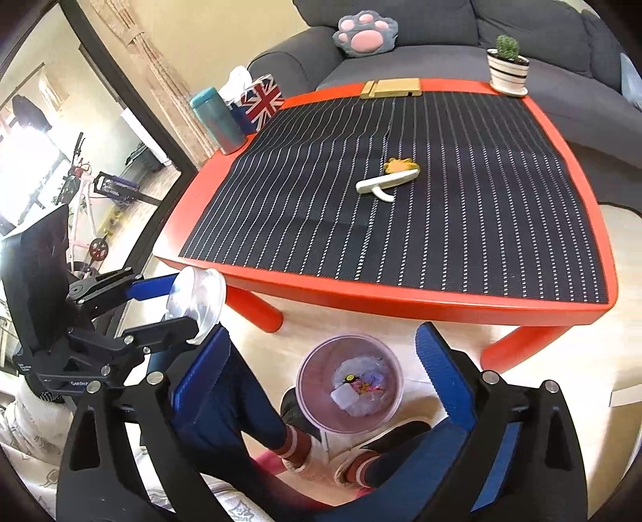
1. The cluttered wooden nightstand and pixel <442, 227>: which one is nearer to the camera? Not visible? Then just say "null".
null
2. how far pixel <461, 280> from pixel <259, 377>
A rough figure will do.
~704 millimetres.
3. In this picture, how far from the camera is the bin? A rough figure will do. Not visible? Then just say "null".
~579 millimetres.
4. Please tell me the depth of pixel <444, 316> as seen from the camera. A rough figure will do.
~204 millimetres.
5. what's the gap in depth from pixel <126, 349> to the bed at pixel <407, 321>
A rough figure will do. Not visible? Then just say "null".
null
